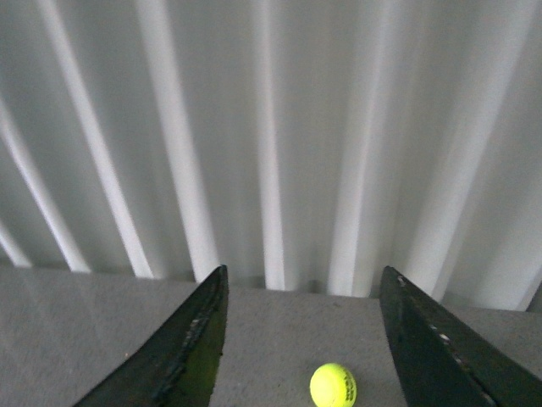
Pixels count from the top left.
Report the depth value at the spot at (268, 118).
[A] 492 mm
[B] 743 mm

[A]

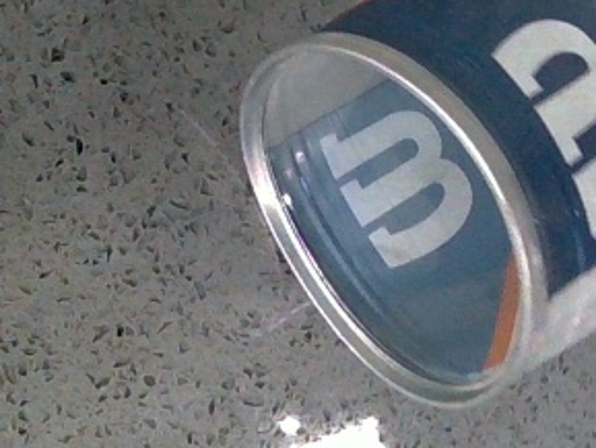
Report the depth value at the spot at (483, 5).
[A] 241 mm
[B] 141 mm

[B]

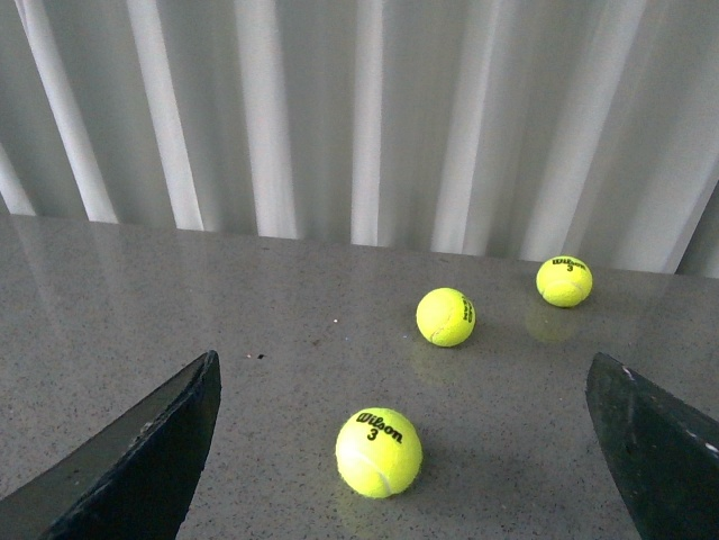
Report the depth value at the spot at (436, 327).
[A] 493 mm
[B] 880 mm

[A]

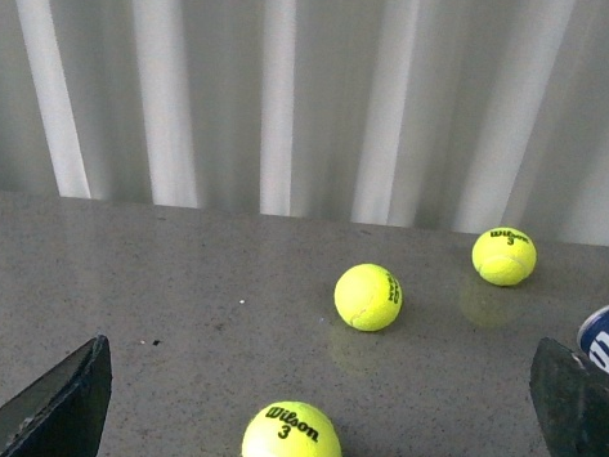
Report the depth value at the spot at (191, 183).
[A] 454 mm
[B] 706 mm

[B]

